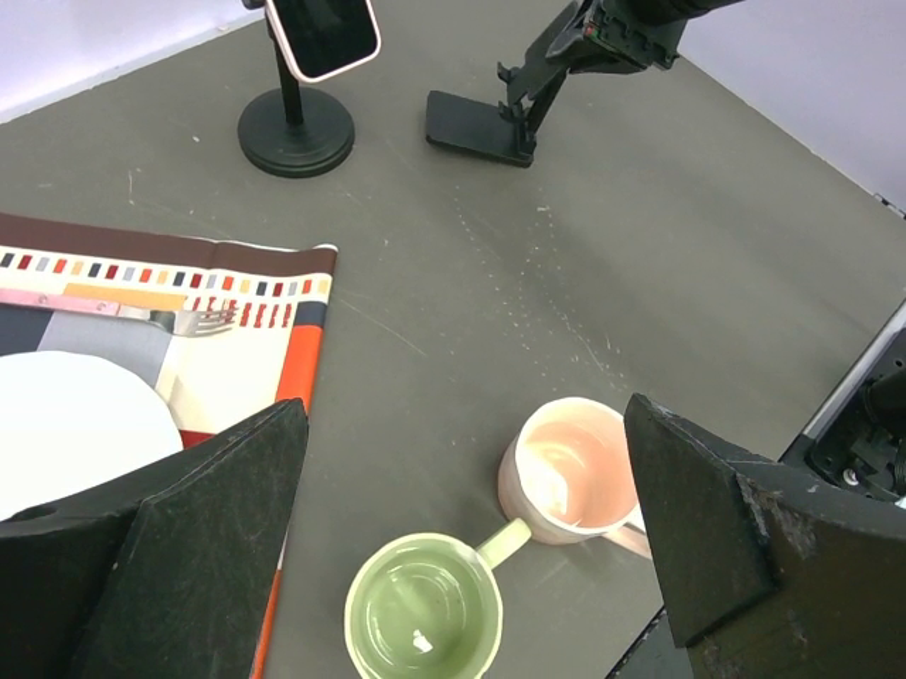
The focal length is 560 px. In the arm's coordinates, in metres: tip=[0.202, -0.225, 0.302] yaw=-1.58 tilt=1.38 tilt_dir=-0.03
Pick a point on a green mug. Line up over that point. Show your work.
Green mug: at (422, 618)
Going straight down, the gripper lands at: (425, 537)
Offset right in the image: about 0.003 m
Offset up in the image: about -0.040 m
Image right, in the arm's axes = (cos(yaw), sin(yaw)) = (cos(-1.58), sin(-1.58)) = (-0.009, -1.000)
Image up, in the arm's axes = (-sin(yaw), cos(yaw)) = (1.000, -0.009)
Move = offset right * image right + offset up * image up = 0.003 * (-0.009, -1.000) + (-0.040) * (1.000, -0.009) = (-0.040, -0.003) m
Target = tip + move = (0.202, -0.225) + (-0.040, -0.003) = (0.162, -0.228) m
Length of the move = sqrt((-0.040)^2 + (-0.003)^2) = 0.040 m
Lined up before moving (within 0.02 m)? 0.040 >= 0.02, so no
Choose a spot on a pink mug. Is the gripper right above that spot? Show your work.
Pink mug: at (564, 480)
Going straight down, the gripper lands at: (425, 537)
Offset right in the image: about 0.109 m
Offset up in the image: about 0.059 m
Image right, in the arm's axes = (cos(yaw), sin(yaw)) = (cos(-1.58), sin(-1.58)) = (-0.009, -1.000)
Image up, in the arm's axes = (-sin(yaw), cos(yaw)) = (1.000, -0.009)
Move = offset right * image right + offset up * image up = 0.109 * (-0.009, -1.000) + 0.059 * (1.000, -0.009) = (0.058, -0.110) m
Target = tip + move = (0.202, -0.225) + (0.058, -0.110) = (0.260, -0.335) m
Length of the move = sqrt(0.058^2 + (-0.110)^2) = 0.124 m
Lined up (within 0.02 m)? 0.124 >= 0.02, so no
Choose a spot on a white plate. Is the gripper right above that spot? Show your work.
White plate: at (82, 423)
Going straight down, the gripper lands at: (425, 537)
Offset right in the image: about -0.245 m
Offset up in the image: about 0.080 m
Image right, in the arm's axes = (cos(yaw), sin(yaw)) = (cos(-1.58), sin(-1.58)) = (-0.009, -1.000)
Image up, in the arm's axes = (-sin(yaw), cos(yaw)) = (1.000, -0.009)
Move = offset right * image right + offset up * image up = -0.245 * (-0.009, -1.000) + 0.080 * (1.000, -0.009) = (0.082, 0.244) m
Target = tip + move = (0.202, -0.225) + (0.082, 0.244) = (0.284, 0.019) m
Length of the move = sqrt(0.082^2 + 0.244^2) = 0.257 m
Lined up (within 0.02 m)? 0.257 >= 0.02, so no
